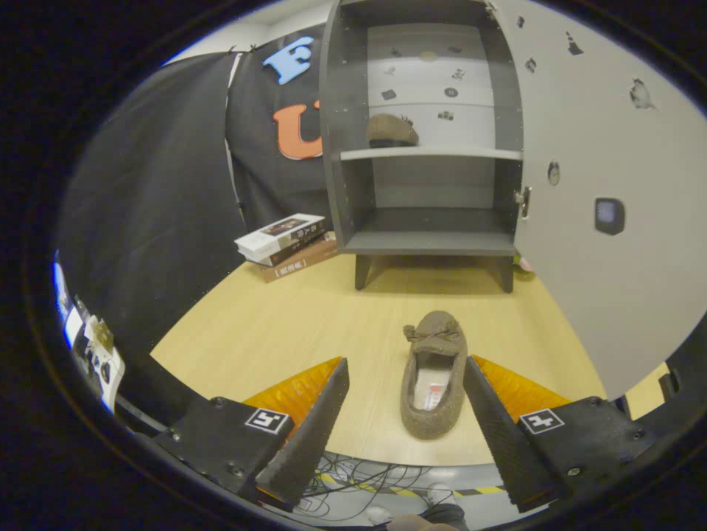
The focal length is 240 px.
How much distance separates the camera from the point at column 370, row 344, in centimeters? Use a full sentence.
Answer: From where the picture was taken, the point at column 370, row 344 is about 39.6 centimeters away.
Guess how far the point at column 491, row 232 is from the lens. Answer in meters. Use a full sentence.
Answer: Along the camera's viewing axis, the point at column 491, row 232 is 0.462 meters out.
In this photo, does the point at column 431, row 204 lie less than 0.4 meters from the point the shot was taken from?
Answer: No.
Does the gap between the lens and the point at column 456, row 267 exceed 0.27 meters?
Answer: Yes.
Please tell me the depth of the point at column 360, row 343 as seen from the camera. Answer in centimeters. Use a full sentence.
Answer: In this image, the depth of the point at column 360, row 343 is roughly 40.0 centimeters.
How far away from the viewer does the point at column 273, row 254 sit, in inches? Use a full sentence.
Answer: The point at column 273, row 254 sits 25.2 inches from the camera.
